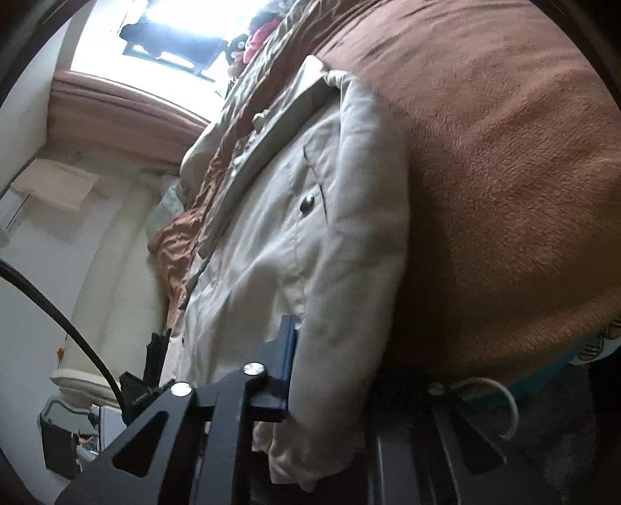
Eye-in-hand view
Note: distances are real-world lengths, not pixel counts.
How much distance lies between pixel <316, 380> and pixel <472, 282>, point to point? Use a full sentence.
Answer: A string stretched from pixel <316, 380> to pixel <472, 282> would measure 2.7 inches.
Checking: how far is pixel <335, 302> from my camera right now? Use a full sentence.
Answer: The scene depth at pixel <335, 302> is 3.1 inches.
When you look at this picture and think about how far things are from the camera, which would you say is nearer, pixel <473, 322> or pixel <155, 188>? Use a full sentence.
Answer: The nearer to the camera, of pixel <473, 322> and pixel <155, 188>, is pixel <473, 322>.
